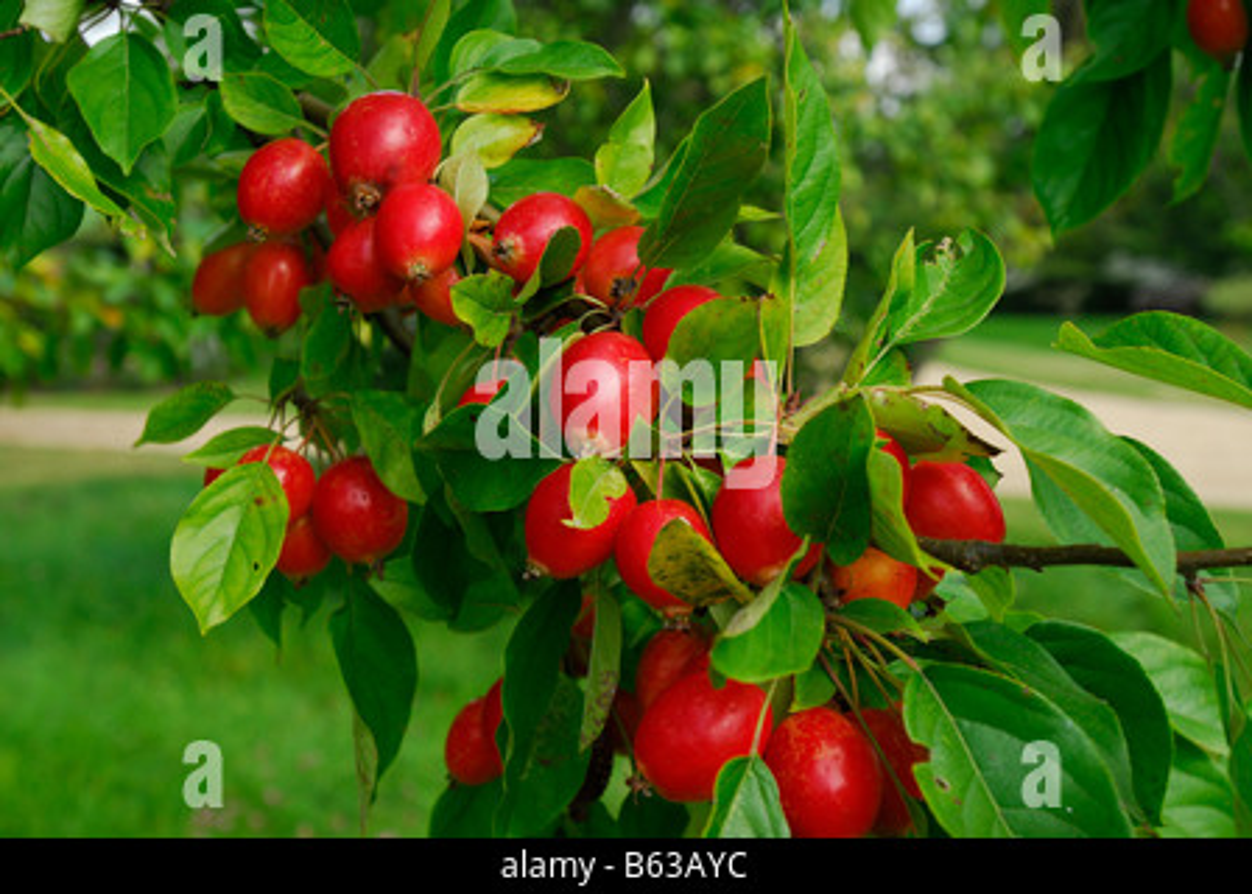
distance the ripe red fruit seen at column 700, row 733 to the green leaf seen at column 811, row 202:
13.3 cm
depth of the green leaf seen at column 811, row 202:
45.3 cm
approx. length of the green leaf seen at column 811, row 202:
8.0 cm
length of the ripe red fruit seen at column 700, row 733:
3.4 cm
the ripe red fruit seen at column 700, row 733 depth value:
42.3 cm
